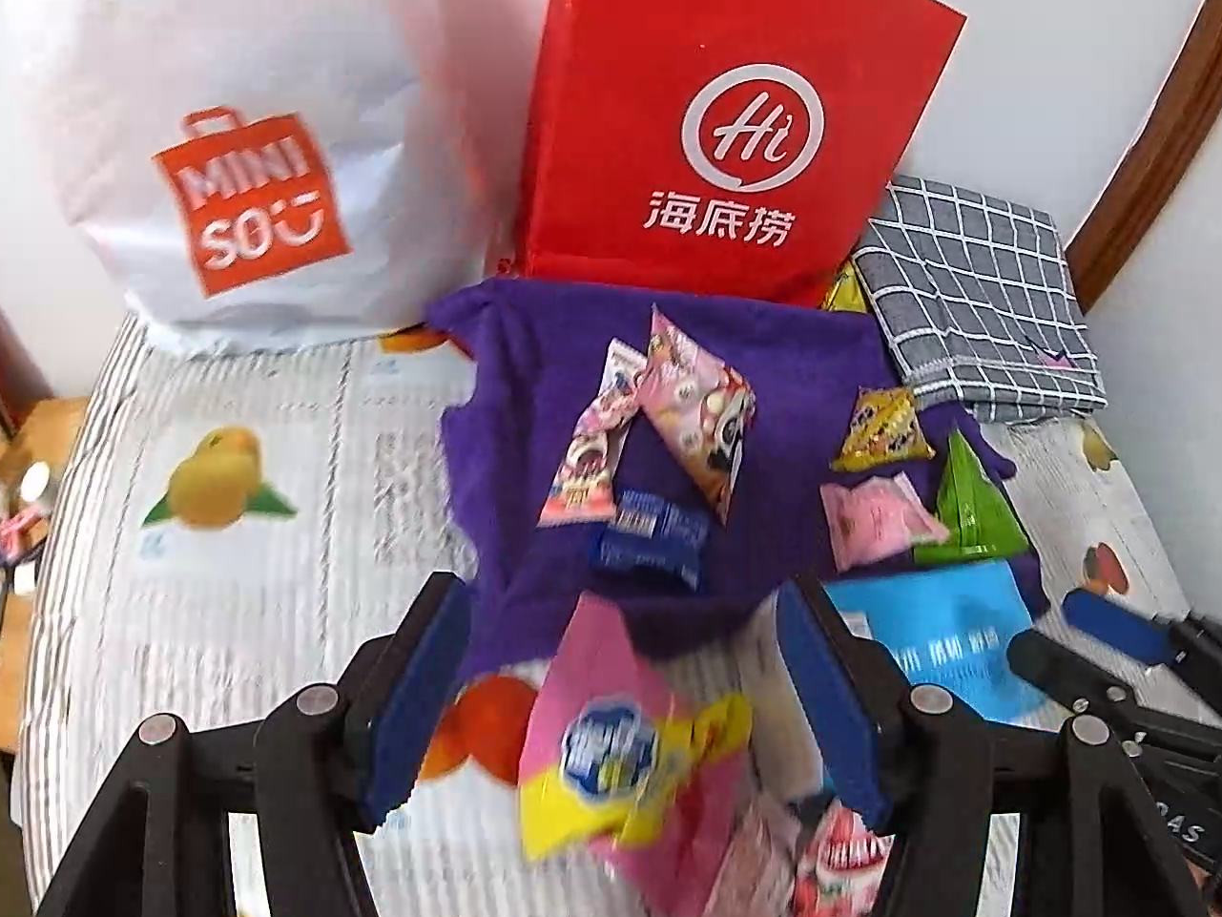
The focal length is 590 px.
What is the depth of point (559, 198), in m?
0.314
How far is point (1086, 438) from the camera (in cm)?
46.4
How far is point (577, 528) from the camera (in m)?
0.279
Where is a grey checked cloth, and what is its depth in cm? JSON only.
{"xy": [964, 276], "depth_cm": 45.6}
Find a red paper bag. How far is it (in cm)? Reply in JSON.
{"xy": [731, 91], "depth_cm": 26.9}
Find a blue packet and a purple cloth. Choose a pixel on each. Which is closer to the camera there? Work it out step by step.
Blue packet: pixel (652, 534), depth ≈ 27.5 cm
Purple cloth: pixel (535, 336), depth ≈ 34.8 cm
Comparison: 27.5 < 34.8
Closer: blue packet
